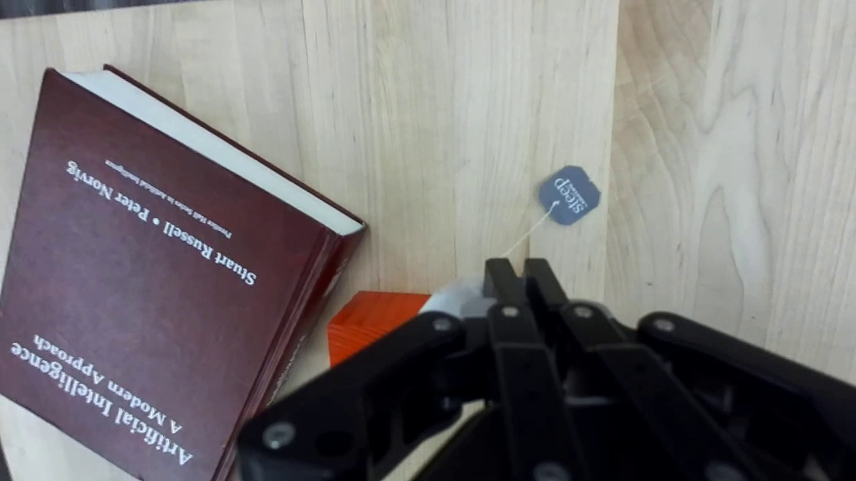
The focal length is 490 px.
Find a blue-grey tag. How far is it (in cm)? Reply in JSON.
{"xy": [568, 195], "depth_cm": 27.0}
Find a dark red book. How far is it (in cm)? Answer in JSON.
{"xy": [153, 267], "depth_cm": 29.7}
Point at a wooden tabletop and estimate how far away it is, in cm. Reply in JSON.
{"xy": [702, 280], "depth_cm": 26.7}
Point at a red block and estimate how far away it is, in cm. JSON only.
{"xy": [375, 314], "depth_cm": 27.8}
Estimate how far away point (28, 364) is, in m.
0.34
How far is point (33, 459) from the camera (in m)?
0.42
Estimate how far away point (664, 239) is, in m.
0.27
